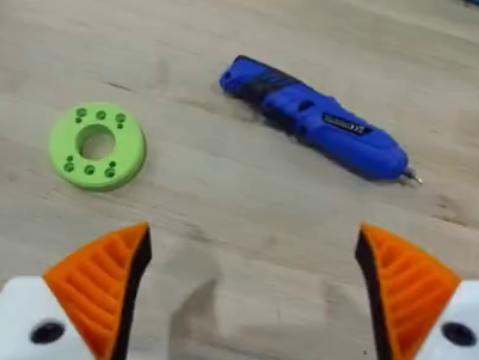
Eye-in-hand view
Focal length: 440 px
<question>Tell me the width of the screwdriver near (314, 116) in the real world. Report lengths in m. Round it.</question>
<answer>Side to side, the width of the screwdriver near (314, 116) is about 0.05m.</answer>
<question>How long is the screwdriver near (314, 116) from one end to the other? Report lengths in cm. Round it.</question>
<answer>The span of the screwdriver near (314, 116) along its longest direction is 23cm.</answer>
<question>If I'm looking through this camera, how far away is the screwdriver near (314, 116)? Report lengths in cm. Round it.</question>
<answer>The screwdriver near (314, 116) has a depth from the camera of 43cm.</answer>
